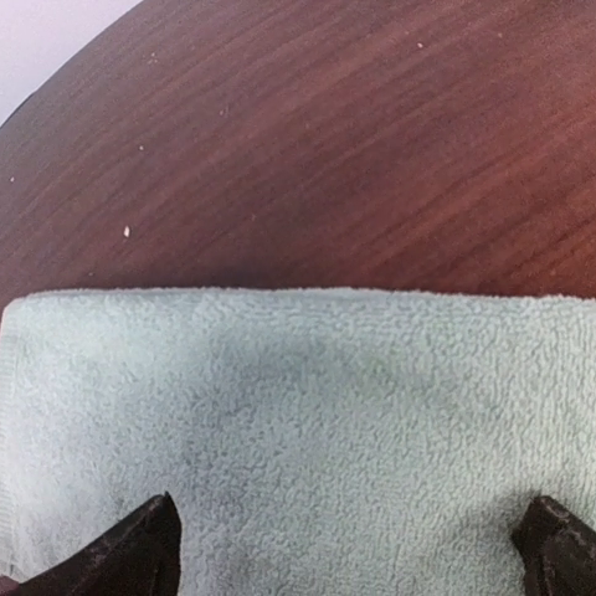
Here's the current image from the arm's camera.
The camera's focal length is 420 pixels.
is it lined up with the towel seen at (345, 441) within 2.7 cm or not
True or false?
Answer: True.
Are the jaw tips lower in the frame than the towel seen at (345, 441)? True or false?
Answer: True.
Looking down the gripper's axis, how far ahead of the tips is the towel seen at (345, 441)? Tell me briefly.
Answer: The approach depth from the fingertips to the towel seen at (345, 441) is about 0.017 m.
